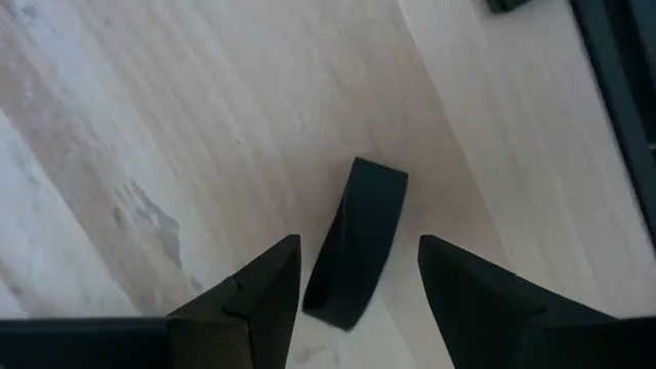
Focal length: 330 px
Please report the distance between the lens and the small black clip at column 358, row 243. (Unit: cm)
10.7
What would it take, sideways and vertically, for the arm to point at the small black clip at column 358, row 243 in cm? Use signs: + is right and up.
(-0.1, +0.2)
